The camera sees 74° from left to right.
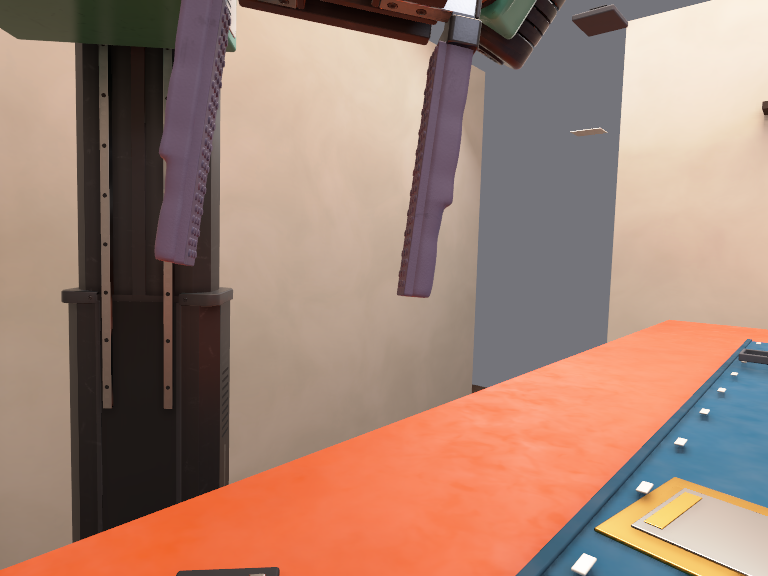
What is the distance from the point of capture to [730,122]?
1978 millimetres

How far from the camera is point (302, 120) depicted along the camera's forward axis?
1.913 m

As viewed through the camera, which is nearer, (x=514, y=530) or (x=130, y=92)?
(x=514, y=530)

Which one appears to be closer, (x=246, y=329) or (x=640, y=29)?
(x=246, y=329)

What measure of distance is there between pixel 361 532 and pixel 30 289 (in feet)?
4.236

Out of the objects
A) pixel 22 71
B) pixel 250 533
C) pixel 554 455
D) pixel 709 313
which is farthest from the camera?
pixel 709 313

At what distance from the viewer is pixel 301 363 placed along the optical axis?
1993 millimetres

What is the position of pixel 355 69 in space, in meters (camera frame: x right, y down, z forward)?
(-0.117, -0.899, 2.103)

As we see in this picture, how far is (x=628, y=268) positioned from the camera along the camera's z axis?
7.342ft

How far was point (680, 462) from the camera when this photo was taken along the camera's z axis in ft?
1.492

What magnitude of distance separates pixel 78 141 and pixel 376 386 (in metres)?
1.854

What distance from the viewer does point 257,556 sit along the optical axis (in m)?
0.329

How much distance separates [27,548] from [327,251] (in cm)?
130.3

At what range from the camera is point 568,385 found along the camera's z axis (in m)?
0.782

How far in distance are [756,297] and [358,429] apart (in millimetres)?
1675

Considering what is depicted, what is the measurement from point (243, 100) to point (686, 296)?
6.157 ft

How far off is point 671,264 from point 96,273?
7.069ft

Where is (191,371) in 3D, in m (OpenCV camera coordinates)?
(-0.248, 0.108, 0.658)

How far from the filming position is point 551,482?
1.470 ft

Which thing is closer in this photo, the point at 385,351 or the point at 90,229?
the point at 90,229

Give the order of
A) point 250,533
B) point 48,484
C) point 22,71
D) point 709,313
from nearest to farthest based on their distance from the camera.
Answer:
point 250,533 < point 22,71 < point 48,484 < point 709,313

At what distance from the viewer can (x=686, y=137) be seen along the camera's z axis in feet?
6.810

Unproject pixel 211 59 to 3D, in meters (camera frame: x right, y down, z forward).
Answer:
(-0.063, -0.083, 0.186)
